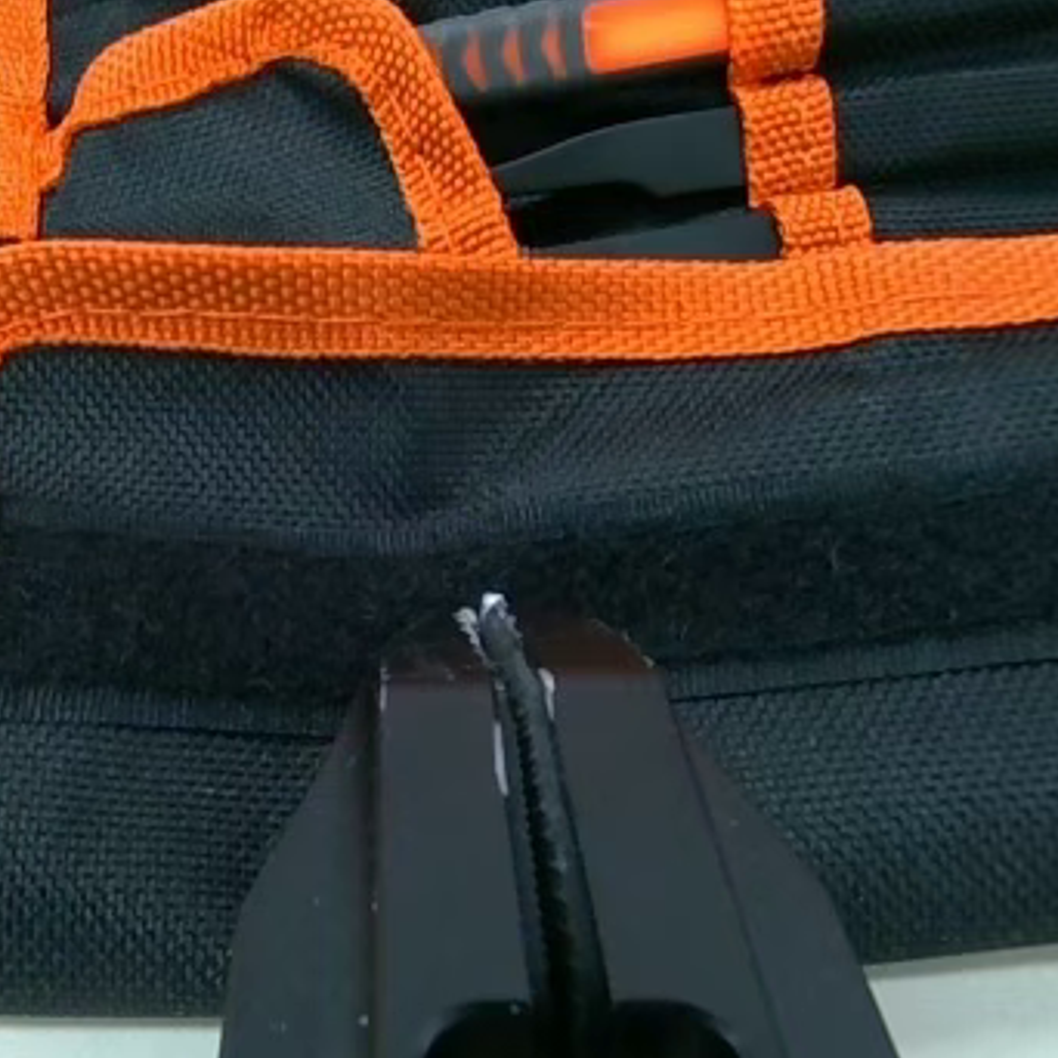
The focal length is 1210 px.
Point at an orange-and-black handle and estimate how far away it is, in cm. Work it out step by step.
Pixel: (576, 41)
Edge pixels: (444, 66), (724, 13)
Apparent span = √((724 - 444)² + (66 - 13)²) = 285 px
Real span ≈ 3.1 cm
Distance = focal length × real span / apparent span = 1210 × 3.1 / 285 = 13.2 cm
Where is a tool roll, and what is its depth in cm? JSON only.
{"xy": [935, 422], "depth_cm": 10.8}
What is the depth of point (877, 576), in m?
0.102
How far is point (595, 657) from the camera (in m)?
0.085
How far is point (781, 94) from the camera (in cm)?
12.9
